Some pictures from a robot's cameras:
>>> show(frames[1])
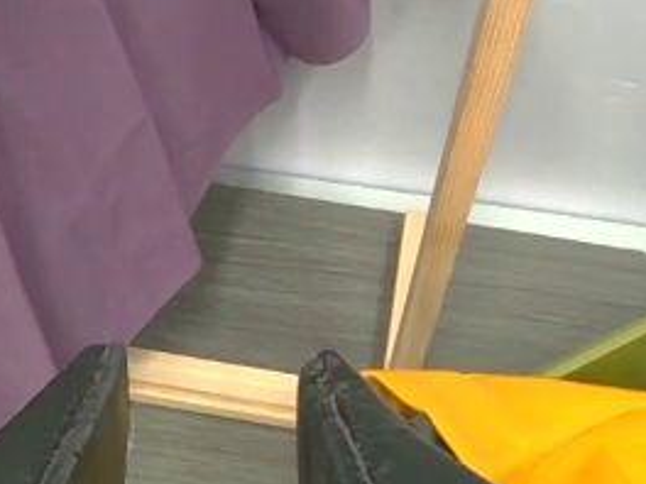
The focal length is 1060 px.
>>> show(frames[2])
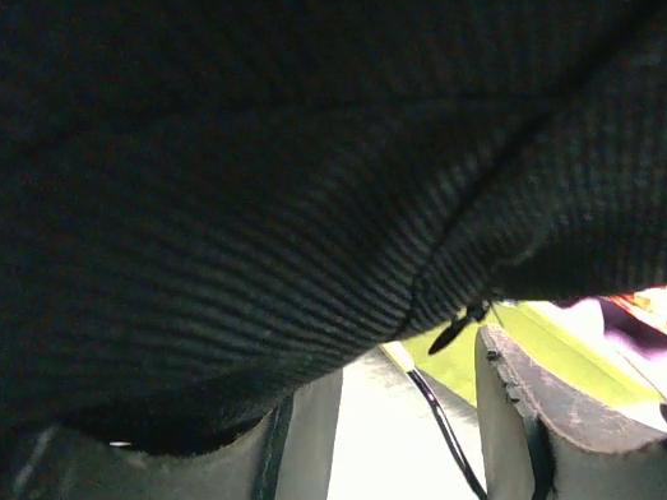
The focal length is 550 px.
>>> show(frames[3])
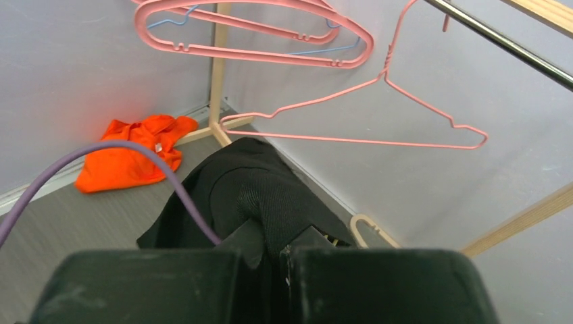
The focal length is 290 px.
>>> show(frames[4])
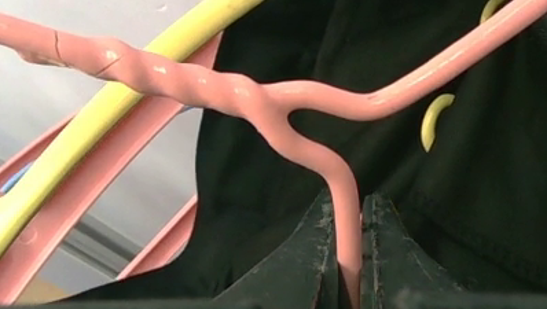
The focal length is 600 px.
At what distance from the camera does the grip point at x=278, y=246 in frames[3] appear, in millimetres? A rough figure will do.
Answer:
82 mm
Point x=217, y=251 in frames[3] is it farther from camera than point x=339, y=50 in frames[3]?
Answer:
no
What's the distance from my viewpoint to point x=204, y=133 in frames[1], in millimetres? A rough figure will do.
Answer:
502 mm
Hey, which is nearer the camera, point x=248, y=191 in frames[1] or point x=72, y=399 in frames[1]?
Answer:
point x=72, y=399 in frames[1]
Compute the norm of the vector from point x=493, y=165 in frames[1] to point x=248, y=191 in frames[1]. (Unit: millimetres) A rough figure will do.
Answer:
149 mm
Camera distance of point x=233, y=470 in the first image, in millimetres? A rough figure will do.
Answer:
551 mm
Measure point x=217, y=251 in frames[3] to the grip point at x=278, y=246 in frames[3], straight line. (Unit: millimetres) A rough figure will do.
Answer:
50 mm
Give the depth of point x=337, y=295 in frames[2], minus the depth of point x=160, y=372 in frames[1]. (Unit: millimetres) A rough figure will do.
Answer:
-495 mm
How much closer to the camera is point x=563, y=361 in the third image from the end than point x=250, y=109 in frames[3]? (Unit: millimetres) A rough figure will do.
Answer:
590 mm
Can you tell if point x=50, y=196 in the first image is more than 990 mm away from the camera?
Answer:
no
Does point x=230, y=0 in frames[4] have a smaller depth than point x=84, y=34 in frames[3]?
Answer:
yes
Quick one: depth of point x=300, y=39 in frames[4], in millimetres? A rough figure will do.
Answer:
221 mm
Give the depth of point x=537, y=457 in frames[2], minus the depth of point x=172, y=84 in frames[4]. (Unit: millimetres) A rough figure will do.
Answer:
-41 mm
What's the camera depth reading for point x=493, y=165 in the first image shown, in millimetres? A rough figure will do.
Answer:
652 mm
